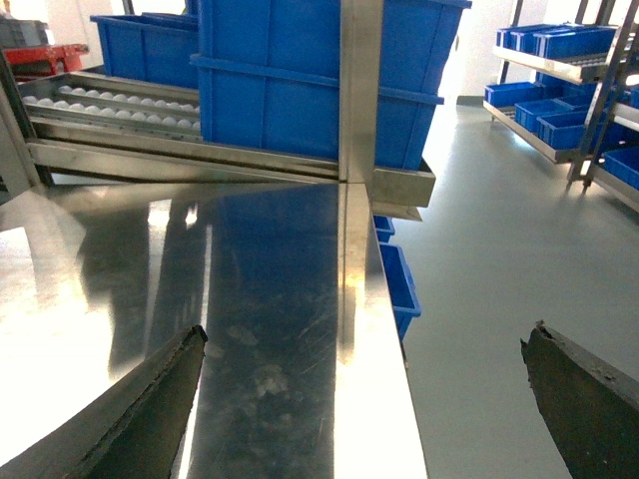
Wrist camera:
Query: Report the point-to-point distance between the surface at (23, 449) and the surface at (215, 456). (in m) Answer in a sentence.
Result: The Euclidean distance from the surface at (23, 449) to the surface at (215, 456) measures 0.138m.
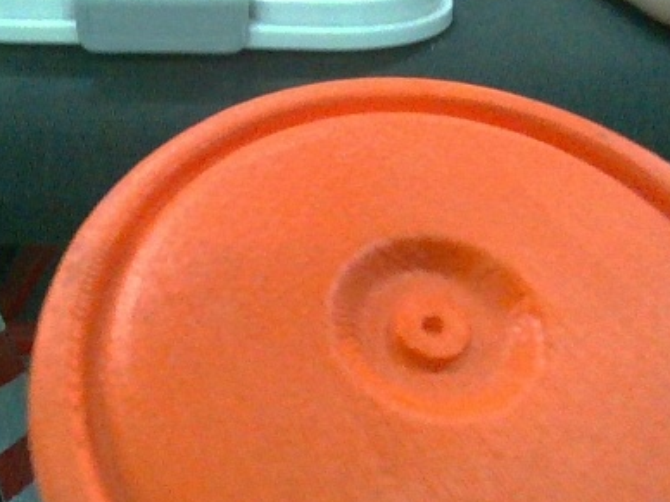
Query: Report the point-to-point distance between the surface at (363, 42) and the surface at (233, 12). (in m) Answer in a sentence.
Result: The Euclidean distance from the surface at (363, 42) to the surface at (233, 12) measures 0.051m.
